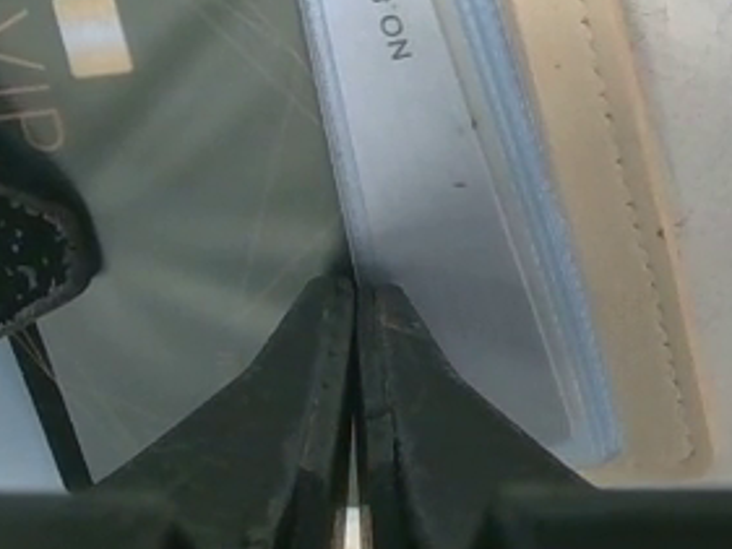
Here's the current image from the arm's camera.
**Question:** From the camera, how far is the spot at (1,474) in inches? A rough figure will do. Digits only.
**Answer:** 7

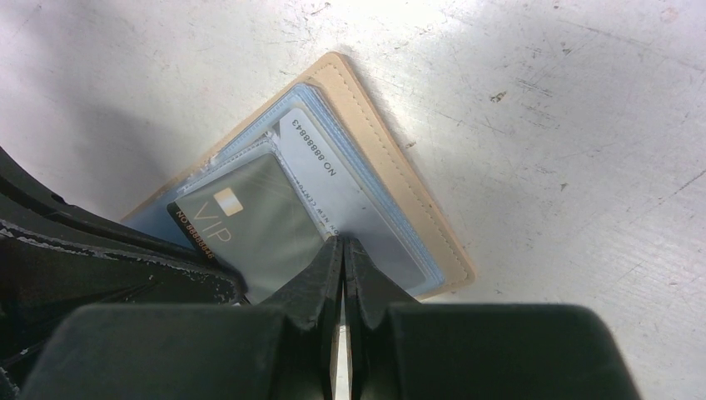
**Question:** From the camera, how far is the spot at (636,293) in inches? A rough figure will do. Digits only.
**Answer:** 5

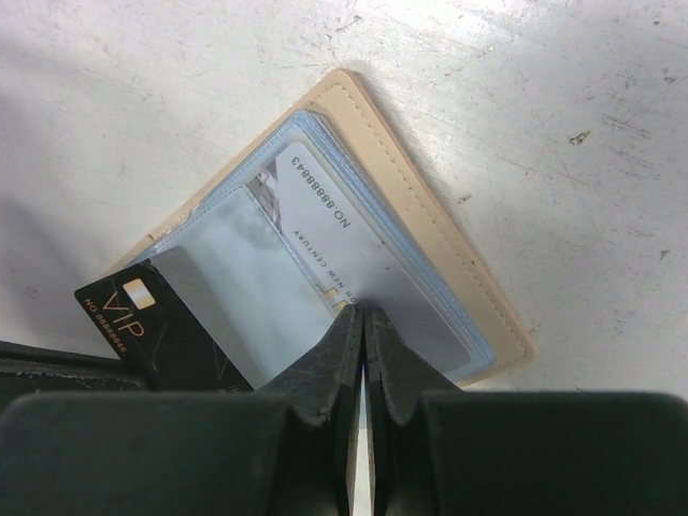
**Question:** From the camera, how far is the spot at (350,163) in inches? A rough figure will do. Digits only.
**Answer:** 5

